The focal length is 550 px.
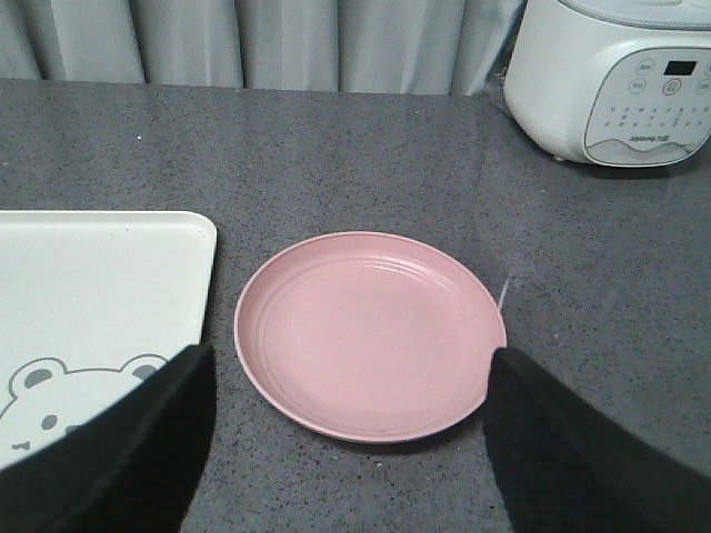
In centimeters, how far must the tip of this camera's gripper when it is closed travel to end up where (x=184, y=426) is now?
3.8

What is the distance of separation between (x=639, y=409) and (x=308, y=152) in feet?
1.361

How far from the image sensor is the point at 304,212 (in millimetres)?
545

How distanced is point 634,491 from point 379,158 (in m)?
0.582

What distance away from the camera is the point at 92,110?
0.673 meters

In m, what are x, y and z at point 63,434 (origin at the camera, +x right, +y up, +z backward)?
(-0.183, -0.115, -0.349)

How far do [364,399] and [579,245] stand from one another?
281 millimetres

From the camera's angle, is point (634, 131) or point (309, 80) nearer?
point (634, 131)

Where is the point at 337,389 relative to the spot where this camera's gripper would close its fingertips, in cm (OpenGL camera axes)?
(-1.3, -6.6, -26.4)

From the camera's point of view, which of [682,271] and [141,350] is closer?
[141,350]

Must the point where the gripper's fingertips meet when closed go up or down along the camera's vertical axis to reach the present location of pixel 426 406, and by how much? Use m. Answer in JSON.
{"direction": "down", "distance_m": 0.076}

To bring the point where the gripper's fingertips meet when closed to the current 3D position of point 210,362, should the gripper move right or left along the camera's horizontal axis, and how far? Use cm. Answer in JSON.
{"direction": "left", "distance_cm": 2.9}

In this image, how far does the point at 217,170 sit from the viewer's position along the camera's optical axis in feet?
1.944

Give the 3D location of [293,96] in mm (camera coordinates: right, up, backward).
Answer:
(-83, 208, -742)

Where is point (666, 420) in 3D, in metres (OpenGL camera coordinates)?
(0.218, -0.119, -0.392)

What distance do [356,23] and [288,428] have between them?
54.1cm

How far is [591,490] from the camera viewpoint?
2.92 inches

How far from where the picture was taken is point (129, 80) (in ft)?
2.397

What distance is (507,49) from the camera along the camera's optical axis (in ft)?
2.368

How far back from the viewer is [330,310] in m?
0.438

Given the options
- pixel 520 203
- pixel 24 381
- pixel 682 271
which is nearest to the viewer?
pixel 24 381

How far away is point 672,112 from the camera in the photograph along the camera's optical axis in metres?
0.573

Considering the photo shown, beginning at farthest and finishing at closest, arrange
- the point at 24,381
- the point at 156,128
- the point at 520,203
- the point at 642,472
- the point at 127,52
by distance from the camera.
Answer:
the point at 127,52 → the point at 156,128 → the point at 520,203 → the point at 24,381 → the point at 642,472

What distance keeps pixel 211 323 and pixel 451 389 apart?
0.187m

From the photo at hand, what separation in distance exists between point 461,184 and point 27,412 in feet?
1.460

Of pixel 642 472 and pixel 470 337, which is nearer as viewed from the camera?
pixel 642 472

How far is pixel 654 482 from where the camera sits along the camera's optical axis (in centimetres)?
7.1
